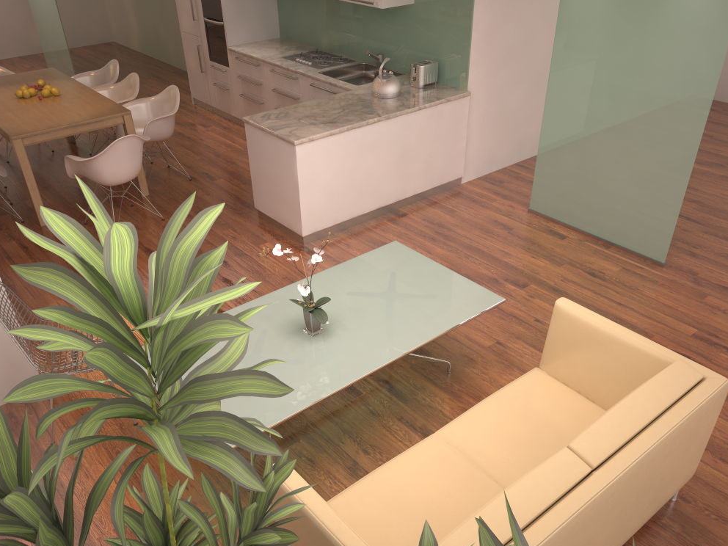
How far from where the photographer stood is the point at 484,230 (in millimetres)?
5636

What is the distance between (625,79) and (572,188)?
3.18 ft

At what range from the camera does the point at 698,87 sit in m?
4.48

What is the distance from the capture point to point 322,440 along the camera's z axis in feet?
11.5

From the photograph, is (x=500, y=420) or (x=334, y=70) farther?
(x=334, y=70)

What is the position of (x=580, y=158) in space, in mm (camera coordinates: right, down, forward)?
(1757, -924, 5355)

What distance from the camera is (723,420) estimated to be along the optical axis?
3.60m

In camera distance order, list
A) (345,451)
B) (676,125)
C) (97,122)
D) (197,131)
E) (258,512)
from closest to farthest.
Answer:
1. (258,512)
2. (345,451)
3. (676,125)
4. (97,122)
5. (197,131)

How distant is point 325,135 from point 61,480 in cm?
309

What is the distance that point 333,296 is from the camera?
12.2 ft

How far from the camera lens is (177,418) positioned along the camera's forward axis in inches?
59.9

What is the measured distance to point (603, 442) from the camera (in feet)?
7.73

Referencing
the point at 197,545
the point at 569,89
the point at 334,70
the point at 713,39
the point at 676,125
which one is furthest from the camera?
the point at 334,70

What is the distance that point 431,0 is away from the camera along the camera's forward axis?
6.01 meters

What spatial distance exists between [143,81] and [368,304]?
7.68m

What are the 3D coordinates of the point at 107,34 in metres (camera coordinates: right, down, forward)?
(-4.63, -4.29, 12.13)

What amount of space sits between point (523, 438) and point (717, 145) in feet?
19.1

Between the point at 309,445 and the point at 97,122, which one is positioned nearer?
the point at 309,445

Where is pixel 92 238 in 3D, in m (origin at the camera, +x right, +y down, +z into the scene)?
(-0.53, -0.07, 1.27)

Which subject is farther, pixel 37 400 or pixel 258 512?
pixel 258 512

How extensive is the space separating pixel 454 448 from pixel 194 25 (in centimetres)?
687

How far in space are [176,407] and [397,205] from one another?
4.62 meters

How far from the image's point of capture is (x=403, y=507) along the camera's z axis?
8.51 feet
